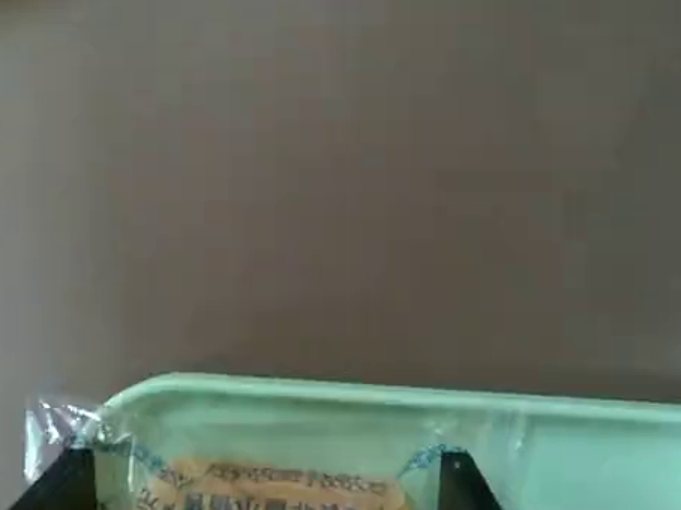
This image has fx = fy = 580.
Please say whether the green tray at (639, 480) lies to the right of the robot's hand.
yes

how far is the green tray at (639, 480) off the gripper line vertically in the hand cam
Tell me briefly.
0.8 centimetres down.

